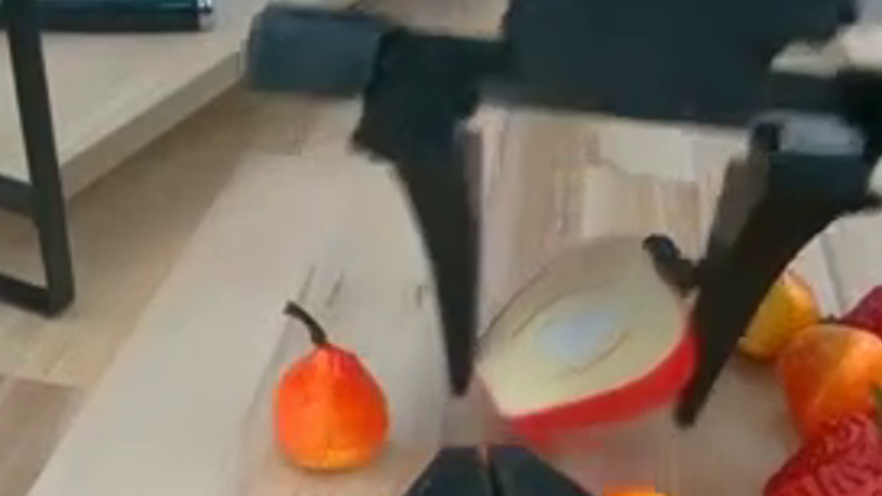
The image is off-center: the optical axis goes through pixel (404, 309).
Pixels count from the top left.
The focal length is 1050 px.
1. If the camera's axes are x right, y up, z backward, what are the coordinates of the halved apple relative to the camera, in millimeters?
(46, -11, -264)
